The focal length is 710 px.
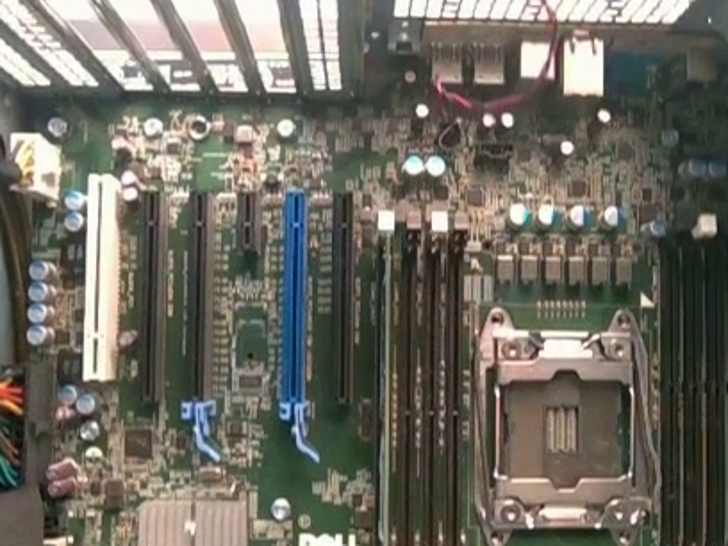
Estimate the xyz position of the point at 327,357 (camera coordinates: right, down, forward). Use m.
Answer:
(-0.016, 0.037, 0.304)

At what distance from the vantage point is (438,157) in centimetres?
30.7

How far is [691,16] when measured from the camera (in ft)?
0.914

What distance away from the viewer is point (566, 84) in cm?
29.0

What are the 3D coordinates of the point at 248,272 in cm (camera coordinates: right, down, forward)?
(-5.0, 0.0, 30.8)

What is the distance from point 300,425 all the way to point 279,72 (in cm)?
14.4

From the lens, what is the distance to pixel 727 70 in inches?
12.58

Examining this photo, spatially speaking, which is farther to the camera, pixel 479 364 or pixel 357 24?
pixel 479 364

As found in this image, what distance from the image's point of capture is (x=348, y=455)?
0.300m

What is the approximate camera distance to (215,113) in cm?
31.8

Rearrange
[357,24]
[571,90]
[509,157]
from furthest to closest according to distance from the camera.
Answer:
[509,157] > [571,90] > [357,24]

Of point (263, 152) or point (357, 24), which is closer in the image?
point (357, 24)

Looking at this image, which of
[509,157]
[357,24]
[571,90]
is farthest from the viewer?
[509,157]

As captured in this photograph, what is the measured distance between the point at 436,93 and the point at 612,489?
189 millimetres

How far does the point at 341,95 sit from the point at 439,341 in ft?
0.379

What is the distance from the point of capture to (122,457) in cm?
29.8

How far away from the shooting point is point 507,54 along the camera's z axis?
1.008 feet

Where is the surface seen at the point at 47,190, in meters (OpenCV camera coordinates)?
(-0.133, -0.035, 0.300)

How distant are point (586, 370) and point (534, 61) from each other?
13.0 cm

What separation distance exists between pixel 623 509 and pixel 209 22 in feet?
0.830

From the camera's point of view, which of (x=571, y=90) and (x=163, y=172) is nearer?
(x=571, y=90)

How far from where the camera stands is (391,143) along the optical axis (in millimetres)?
316

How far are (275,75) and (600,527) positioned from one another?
0.234m
